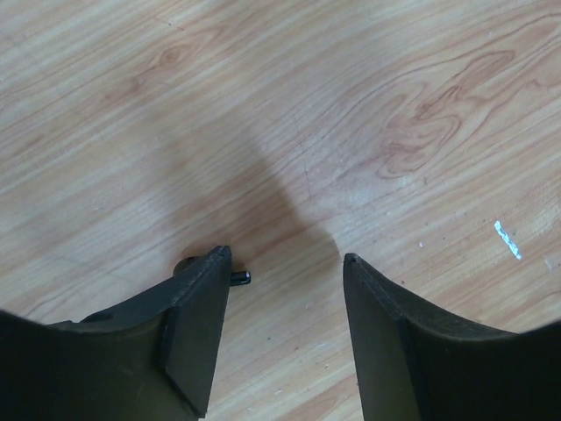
how far away is the tiny black earbud seen at <241, 276> from the spot at <302, 366>
Answer in m.
0.058
Looking at this photo, what's the depth of the bare table seen at <368, 113>? Answer in m.
0.149
Is the spot at <300, 118> nearer to the camera than the spot at <470, 285>, or the other way round?
spot at <300, 118>
